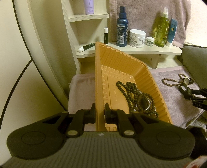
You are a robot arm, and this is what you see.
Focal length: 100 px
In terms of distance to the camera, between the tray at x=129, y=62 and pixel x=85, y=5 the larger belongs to the tray at x=129, y=62.
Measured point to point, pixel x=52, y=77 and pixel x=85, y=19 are 13.8 in apart.
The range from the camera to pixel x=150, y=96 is 10.1 in.
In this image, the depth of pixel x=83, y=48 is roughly 13.2 in.
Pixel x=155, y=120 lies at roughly 2.6 in from the camera.
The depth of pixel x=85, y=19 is 9.3 in.
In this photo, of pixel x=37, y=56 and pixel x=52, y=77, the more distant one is pixel x=52, y=77.
